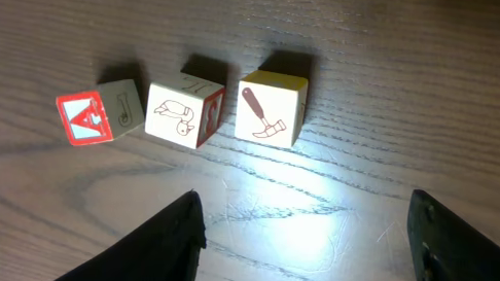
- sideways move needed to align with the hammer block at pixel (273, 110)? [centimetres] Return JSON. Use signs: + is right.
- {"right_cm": -1.4}
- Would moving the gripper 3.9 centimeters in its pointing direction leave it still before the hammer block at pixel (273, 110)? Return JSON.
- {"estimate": true}
